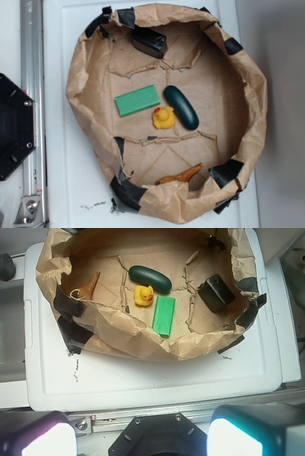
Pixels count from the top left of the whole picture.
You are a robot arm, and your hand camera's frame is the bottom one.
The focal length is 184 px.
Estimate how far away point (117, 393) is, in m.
0.29
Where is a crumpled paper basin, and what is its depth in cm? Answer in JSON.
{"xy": [134, 339], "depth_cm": 18.9}
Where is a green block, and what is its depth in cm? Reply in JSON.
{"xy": [164, 315], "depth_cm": 28.6}
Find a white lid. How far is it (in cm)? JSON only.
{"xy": [134, 383], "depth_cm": 28.9}
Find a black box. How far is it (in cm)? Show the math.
Pixel: (217, 292)
Edges: (205, 280), (224, 306)
Size in the image = √((224 - 205)² + (306 - 280)²) = 32 px
True size ≈ 4.6 cm
Depth = focal length × true size / size in the image = 184 × 4.6 / 32 = 26.4 cm
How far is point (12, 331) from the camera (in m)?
0.32
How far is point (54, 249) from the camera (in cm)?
19.9
